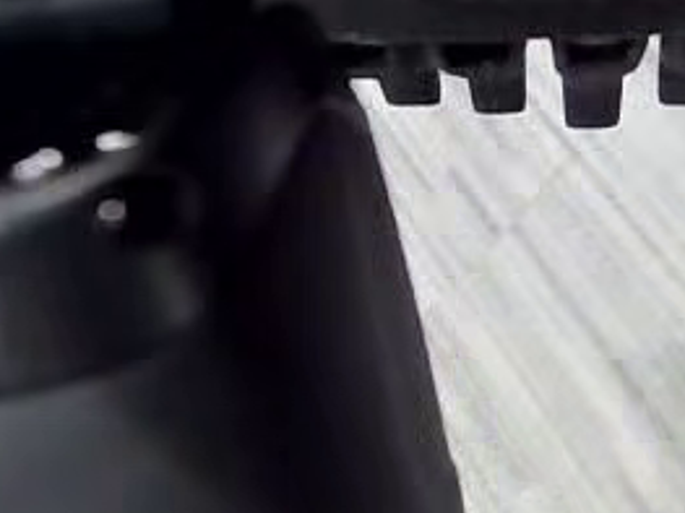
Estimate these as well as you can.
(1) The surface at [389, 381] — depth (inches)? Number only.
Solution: 2.8
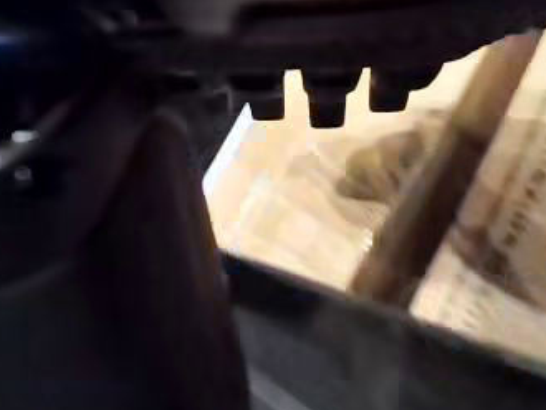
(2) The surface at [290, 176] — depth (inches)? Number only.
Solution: 8.5
